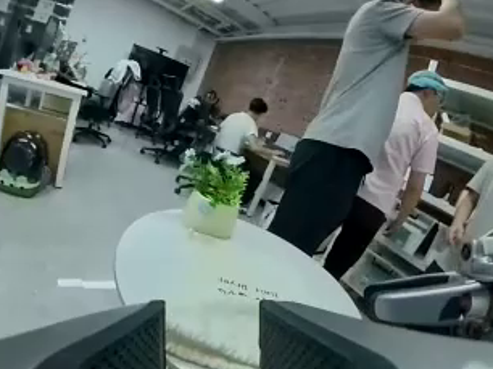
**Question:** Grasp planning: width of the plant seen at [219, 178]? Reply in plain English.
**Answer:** Measured across, the plant seen at [219, 178] comes to 13.6 cm.

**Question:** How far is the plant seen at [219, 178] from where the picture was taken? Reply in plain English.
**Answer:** The z-distance from the camera to the plant seen at [219, 178] is 52.4 cm.

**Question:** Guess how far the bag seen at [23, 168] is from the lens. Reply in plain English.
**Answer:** The bag seen at [23, 168] is at a depth of 136.3 cm.

